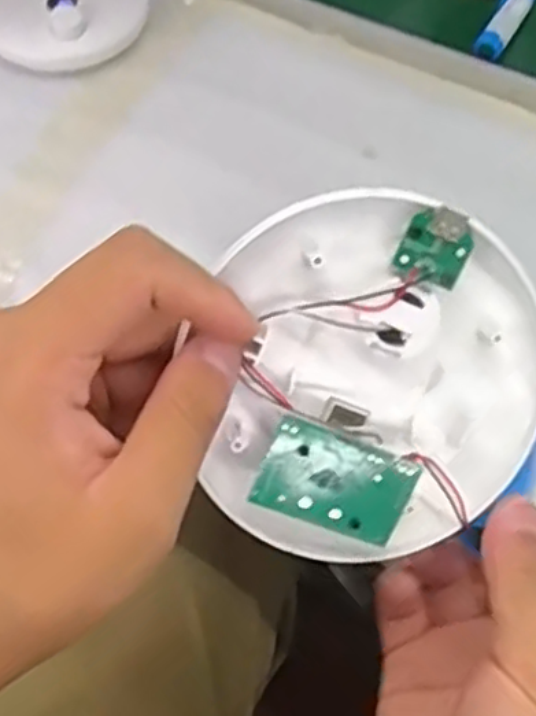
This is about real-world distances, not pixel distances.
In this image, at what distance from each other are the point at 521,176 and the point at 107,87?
0.882ft

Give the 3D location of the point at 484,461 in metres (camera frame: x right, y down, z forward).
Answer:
(0.067, 0.032, 0.259)

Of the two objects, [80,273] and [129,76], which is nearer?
[80,273]

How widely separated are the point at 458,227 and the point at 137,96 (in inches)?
15.12

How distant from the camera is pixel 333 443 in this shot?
24.1cm

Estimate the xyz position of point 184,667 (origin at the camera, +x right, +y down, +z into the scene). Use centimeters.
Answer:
(-5.2, 19.2, 50.8)

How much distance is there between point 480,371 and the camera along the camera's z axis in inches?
10.00

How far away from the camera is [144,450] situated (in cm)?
22.0

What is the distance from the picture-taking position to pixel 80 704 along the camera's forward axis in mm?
478

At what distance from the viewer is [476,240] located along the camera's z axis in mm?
237

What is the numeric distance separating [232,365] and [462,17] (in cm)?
49.7

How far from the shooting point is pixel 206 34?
1.907ft

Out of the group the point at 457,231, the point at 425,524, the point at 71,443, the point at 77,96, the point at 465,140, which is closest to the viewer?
the point at 71,443

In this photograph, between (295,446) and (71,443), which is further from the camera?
(295,446)

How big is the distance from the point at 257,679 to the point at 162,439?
385 mm

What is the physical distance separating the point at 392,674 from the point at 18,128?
43.1 cm

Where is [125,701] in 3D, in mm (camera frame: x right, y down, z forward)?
(-85, 205, 485)

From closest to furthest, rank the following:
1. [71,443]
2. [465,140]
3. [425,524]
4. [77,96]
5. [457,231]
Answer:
[71,443] < [457,231] < [425,524] < [465,140] < [77,96]

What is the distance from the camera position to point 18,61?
1.830 ft

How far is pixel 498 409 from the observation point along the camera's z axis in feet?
0.840

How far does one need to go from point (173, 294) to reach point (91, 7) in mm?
419

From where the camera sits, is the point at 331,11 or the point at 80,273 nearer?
the point at 80,273

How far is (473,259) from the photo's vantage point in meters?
0.242
